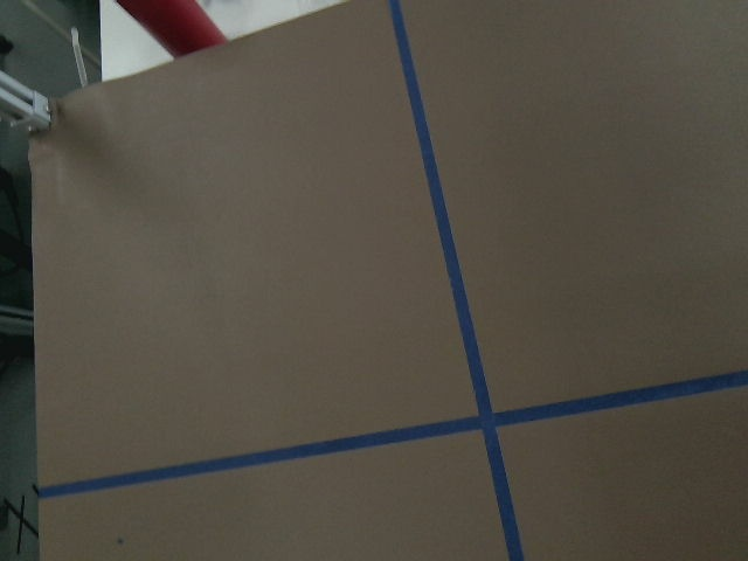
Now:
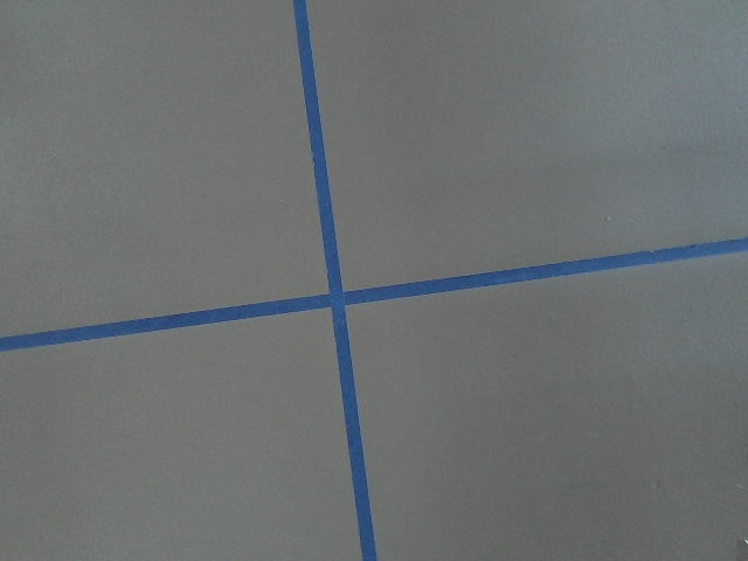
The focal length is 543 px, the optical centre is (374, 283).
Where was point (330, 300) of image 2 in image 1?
[480, 422]
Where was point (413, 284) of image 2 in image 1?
[563, 403]
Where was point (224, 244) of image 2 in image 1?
[376, 372]
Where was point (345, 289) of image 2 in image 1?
[494, 411]
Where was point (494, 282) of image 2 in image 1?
[652, 397]
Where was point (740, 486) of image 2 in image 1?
out of view
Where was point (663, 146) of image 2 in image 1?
out of view
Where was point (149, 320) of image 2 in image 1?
[313, 446]
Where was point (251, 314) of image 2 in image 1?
[405, 439]
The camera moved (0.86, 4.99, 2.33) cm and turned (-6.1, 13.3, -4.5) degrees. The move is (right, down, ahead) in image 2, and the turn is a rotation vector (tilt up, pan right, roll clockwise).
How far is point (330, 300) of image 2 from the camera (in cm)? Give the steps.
Same point in image 1: (480, 422)
Lens distortion: small
Without the rotation = (480, 422) rotated by (6.1, -13.3, 4.5) degrees = (343, 363)
Shift in y = 363 - 300 = 63 px
Pixels from centre = 363 - 283 = 80 px
Depth = (focal length * move down - pixels from centre * move ahead) / shift = (543 * 4.99 - 80 * 2.33) / 63 = (2709.57 - 186.4) / 63 = 2523.17 / 63 = 40.1 cm
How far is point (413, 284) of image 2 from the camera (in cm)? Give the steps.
Same point in image 1: (563, 403)
Lens distortion: small
Without the rotation = (563, 403) rotated by (6.1, -13.3, 4.5) degrees = (421, 348)
Shift in y = 348 - 284 = 64 px
Pixels from centre = 348 - 283 = 65 px
Depth = (focal length * move down - pixels from centre * move ahead) / shift = (543 * 4.99 - 65 * 2.33) / 64 = (2709.57 - 151.45) / 64 = 2558.12 / 64 = 40.0 cm
